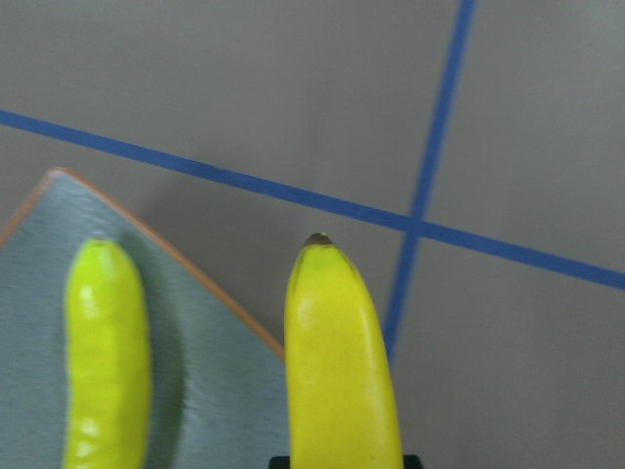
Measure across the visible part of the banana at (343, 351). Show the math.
Actual size ~ 3.5 cm
Endpoints: (285, 354), (385, 350)
Apparent size = sqrt((385 - 285)**2 + (354 - 350)**2) = 100 px
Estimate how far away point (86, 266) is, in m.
0.228
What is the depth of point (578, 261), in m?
0.279
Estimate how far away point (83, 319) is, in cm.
22.6
